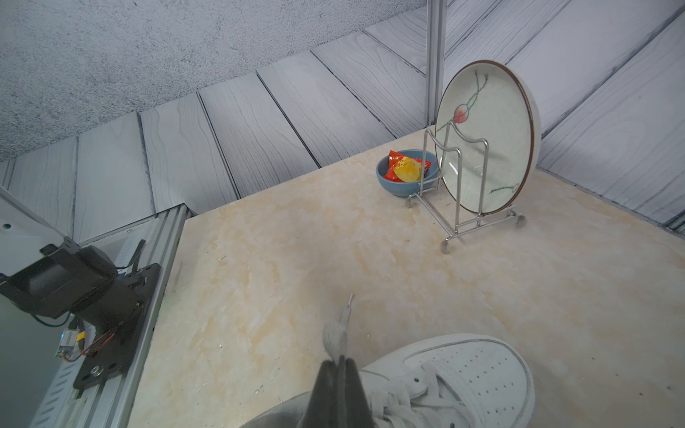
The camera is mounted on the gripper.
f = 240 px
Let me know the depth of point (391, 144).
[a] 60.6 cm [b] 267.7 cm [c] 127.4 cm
a
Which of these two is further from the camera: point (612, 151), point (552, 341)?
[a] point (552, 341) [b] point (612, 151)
b
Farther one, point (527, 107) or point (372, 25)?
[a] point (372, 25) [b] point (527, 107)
a
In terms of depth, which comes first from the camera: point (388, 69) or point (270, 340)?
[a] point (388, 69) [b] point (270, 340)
b
